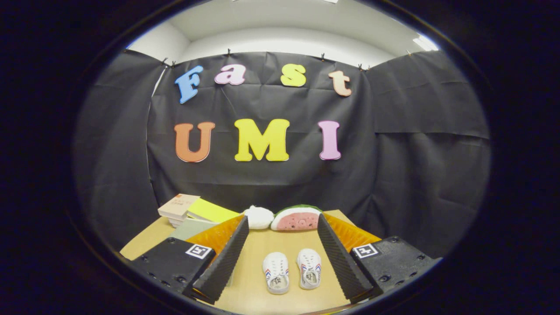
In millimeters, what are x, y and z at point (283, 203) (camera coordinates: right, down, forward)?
(-2, 300, 844)

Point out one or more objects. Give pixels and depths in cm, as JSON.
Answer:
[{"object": "counter", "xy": [258, 262], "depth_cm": 34.9}, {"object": "worktop", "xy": [280, 241], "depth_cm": 49.5}, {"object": "watermelon-slice toy", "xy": [296, 219], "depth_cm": 58.8}, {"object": "white plush", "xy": [259, 217], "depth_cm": 59.6}]

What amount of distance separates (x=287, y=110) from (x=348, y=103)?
0.434 meters

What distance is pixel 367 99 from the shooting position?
2.785ft

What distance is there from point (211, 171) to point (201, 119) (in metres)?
0.389

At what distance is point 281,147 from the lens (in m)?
0.802

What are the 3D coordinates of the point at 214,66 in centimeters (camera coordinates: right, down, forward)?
(-51.6, -80.3, 69.9)

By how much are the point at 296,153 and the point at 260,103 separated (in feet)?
1.340

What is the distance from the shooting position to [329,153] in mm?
836

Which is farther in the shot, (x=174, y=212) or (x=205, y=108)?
(x=205, y=108)

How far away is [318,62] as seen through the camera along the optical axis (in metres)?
0.780

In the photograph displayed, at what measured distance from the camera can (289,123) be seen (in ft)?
2.602

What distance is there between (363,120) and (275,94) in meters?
0.639

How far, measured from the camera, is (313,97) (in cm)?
79.2

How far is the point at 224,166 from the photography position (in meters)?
0.790

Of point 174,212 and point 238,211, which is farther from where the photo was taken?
point 238,211

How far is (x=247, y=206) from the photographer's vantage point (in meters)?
0.826
